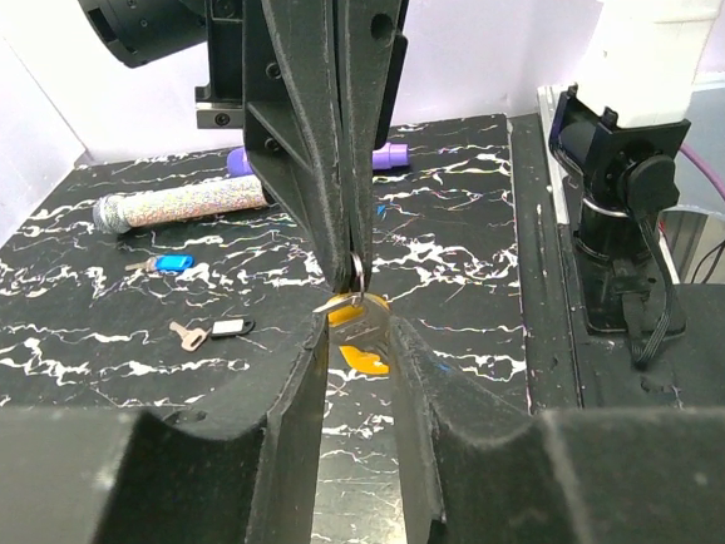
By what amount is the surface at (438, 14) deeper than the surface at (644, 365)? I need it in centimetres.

22.2 cm.

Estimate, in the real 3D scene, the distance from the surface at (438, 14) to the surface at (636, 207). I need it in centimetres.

36.7 cm.

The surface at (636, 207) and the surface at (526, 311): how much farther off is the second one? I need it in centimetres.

6.6 cm.

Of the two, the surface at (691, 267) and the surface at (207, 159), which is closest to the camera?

The surface at (691, 267).

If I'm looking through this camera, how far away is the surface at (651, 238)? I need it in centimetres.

38.4 cm.

